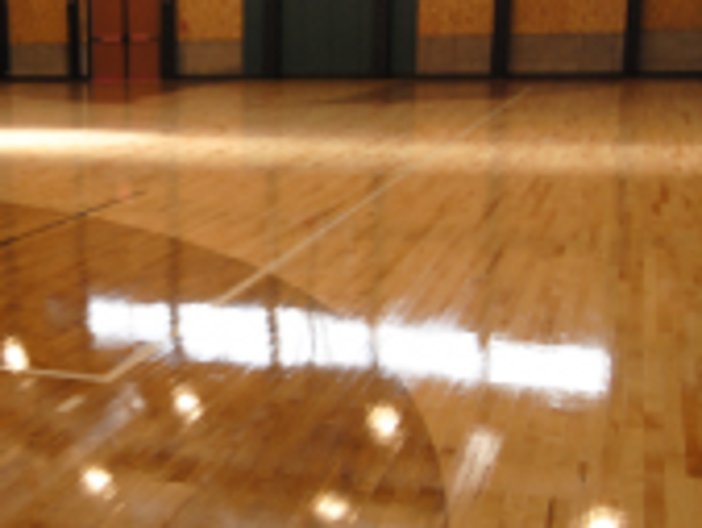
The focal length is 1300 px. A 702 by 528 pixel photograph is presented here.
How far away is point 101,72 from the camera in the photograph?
24.3 meters

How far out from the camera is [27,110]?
1680 centimetres

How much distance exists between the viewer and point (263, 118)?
15.2 m

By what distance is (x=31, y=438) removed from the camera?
3.77 meters

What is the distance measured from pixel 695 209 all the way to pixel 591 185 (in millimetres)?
1107

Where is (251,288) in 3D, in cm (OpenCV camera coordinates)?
(-47, 11, 594)

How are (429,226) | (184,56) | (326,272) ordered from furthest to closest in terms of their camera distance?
(184,56), (429,226), (326,272)

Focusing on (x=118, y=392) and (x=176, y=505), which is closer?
(x=176, y=505)

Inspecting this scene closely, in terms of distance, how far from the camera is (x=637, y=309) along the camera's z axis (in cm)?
568

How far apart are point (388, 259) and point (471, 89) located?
13.7 meters

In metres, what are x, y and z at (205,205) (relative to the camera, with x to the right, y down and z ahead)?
(-0.95, -0.38, 8.38)

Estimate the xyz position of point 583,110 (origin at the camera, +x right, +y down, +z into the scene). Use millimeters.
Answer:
(2584, -1774, 15958)

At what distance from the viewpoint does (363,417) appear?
4091 mm

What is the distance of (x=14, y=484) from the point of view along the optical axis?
3395 millimetres

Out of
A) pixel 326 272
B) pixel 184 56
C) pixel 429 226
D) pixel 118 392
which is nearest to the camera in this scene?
pixel 118 392

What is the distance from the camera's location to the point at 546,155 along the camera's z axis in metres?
11.1

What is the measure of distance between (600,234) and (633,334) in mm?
2224

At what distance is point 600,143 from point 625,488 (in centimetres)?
883

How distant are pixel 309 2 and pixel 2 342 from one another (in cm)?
1890

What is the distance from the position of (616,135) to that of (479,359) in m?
8.52

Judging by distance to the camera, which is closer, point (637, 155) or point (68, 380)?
point (68, 380)

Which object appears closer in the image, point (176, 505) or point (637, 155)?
point (176, 505)

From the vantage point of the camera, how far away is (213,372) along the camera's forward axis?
14.9 ft
